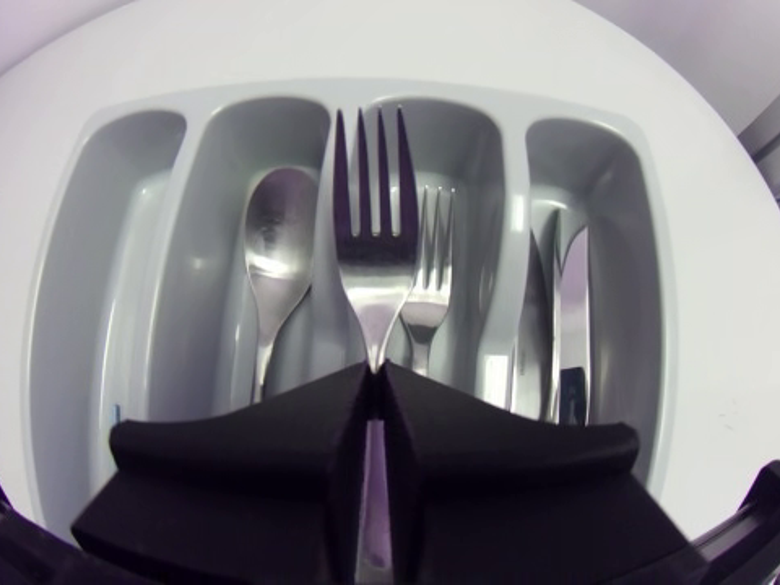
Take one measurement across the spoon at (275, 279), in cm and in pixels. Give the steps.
Actual size ≈ 9.0 cm
Endpoints: (269, 362), (284, 166)
Apparent size = √((284 - 269)² + (362 - 166)²) = 197 px
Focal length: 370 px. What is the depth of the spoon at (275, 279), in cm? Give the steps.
Depth = focal length · actual size / apparent size = 370 · 9.0 / 197 = 16.9 cm
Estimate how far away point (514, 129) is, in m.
0.127
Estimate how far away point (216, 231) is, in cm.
15.2
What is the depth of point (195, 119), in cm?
13.5
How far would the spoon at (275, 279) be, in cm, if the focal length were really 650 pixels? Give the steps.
Depth = focal length · actual size / apparent size = 650 · 9.0 / 197 = 29.7 cm
